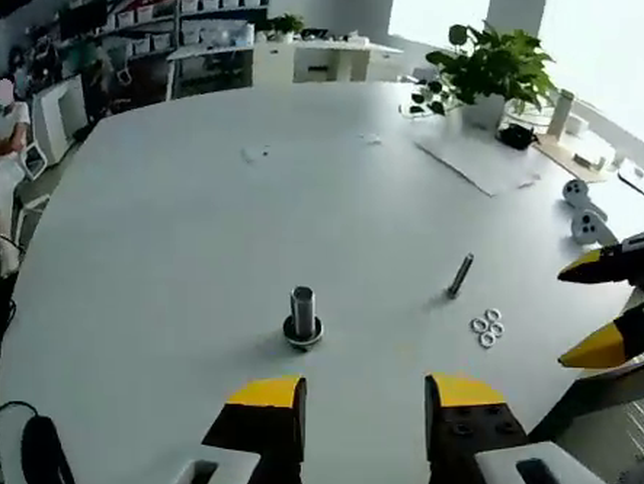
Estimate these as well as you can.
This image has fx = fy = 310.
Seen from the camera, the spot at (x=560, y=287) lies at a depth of 13 inches.
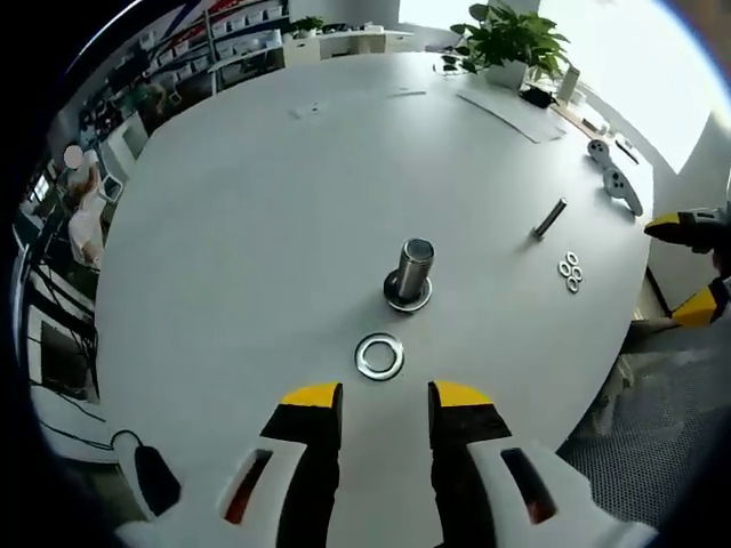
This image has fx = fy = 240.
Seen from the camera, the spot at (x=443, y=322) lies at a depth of 7 inches.
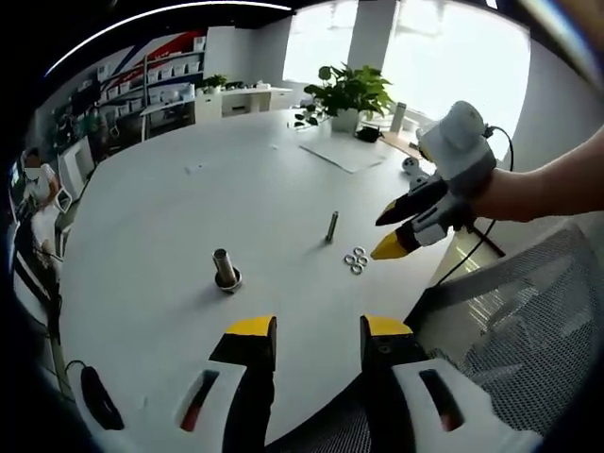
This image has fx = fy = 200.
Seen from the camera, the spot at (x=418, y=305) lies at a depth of 12 inches.
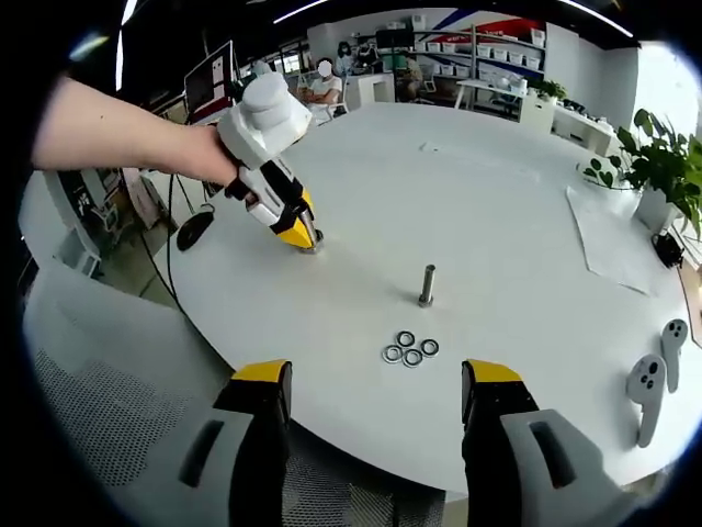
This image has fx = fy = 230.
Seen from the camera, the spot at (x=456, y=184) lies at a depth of 16 inches.
